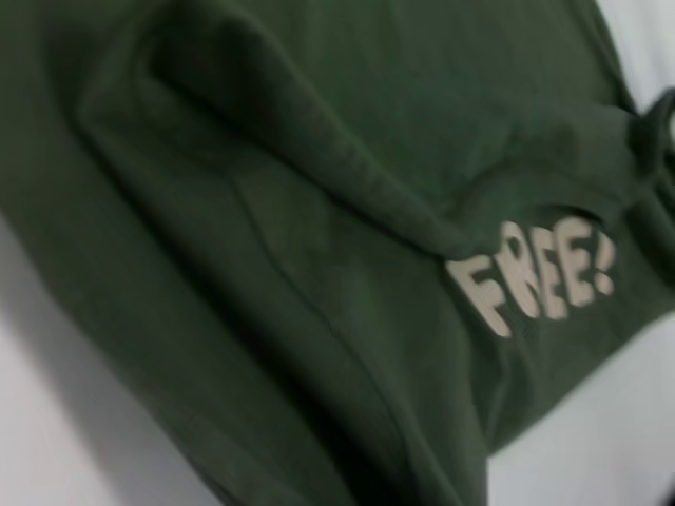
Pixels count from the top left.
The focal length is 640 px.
[INFO] the spot at x=27, y=312 distance from viewpoint: 182 mm.
[INFO] distance to the shirt at pixel x=317, y=211 minus distance to the spot at x=145, y=160: 49 mm.
[INFO] depth separation the spot at x=60, y=180 to the spot at x=341, y=242: 71 mm.
[INFO] depth of the spot at x=206, y=271: 215 mm.
[INFO] depth to the spot at x=216, y=150: 230 mm.
